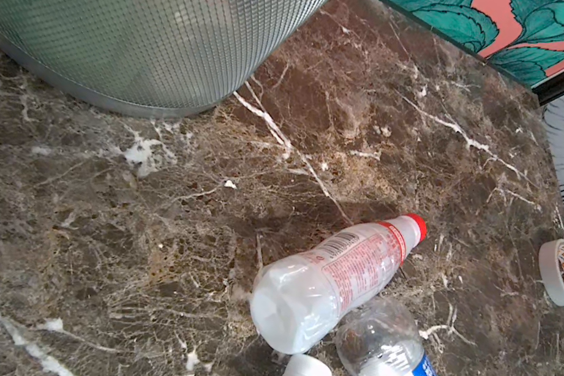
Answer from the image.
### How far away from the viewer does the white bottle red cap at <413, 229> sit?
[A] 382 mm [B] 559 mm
A

